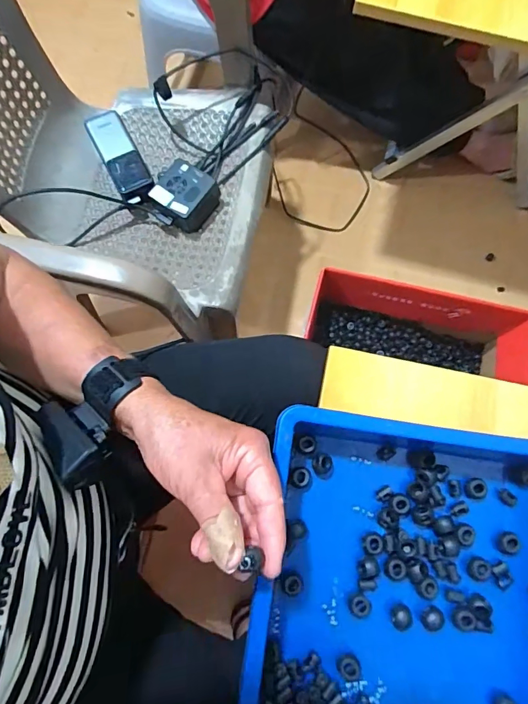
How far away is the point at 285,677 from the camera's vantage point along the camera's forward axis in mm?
330

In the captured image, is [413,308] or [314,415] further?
[413,308]

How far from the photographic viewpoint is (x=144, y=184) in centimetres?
63.4

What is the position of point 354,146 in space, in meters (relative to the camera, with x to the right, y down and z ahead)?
(0.220, -0.501, 1.055)

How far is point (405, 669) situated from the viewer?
0.342 m

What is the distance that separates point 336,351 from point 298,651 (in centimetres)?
24.6

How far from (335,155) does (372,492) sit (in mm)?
913

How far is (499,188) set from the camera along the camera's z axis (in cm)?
101.2

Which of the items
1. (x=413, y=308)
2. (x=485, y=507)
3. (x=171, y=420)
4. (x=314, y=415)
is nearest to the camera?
(x=171, y=420)

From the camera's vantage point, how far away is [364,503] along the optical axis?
0.366m

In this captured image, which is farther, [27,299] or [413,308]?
[413,308]

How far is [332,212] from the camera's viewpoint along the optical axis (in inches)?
39.11

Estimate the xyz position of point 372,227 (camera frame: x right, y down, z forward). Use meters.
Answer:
(0.245, -0.281, 0.976)

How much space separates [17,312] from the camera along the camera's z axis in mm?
328

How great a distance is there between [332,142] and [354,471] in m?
0.911

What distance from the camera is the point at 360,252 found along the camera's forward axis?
0.971 metres

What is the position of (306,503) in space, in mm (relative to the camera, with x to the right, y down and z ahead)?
(36, 130, 370)

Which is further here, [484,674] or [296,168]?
[296,168]

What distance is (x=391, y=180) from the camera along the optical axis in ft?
3.384

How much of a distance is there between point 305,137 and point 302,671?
102.9 cm

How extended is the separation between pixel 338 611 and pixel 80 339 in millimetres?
297

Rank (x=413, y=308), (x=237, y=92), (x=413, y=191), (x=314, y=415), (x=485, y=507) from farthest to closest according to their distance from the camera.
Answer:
(x=413, y=191), (x=413, y=308), (x=237, y=92), (x=485, y=507), (x=314, y=415)

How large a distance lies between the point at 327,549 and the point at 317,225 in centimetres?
78.2
